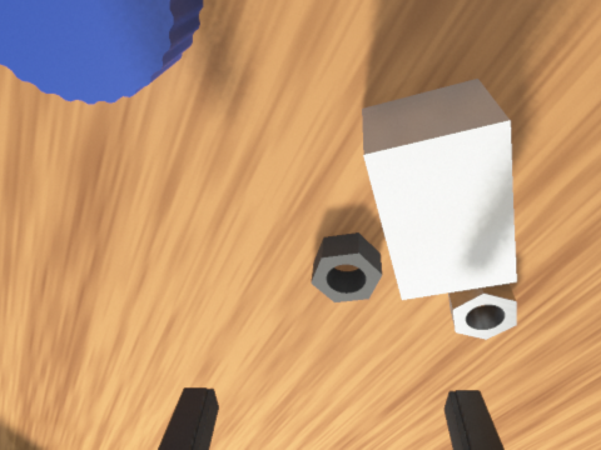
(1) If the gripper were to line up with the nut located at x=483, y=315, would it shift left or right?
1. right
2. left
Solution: 1. right
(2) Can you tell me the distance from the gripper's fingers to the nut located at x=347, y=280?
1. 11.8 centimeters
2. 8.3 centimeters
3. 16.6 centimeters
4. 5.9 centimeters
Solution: 4. 5.9 centimeters
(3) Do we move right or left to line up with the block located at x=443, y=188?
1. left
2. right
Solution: 2. right
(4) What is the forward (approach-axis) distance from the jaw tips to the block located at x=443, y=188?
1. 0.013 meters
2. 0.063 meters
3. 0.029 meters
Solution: 3. 0.029 meters
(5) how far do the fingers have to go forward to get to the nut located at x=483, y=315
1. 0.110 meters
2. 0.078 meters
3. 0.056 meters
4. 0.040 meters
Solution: 3. 0.056 meters
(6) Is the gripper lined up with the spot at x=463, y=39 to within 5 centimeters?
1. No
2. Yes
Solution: 1. No
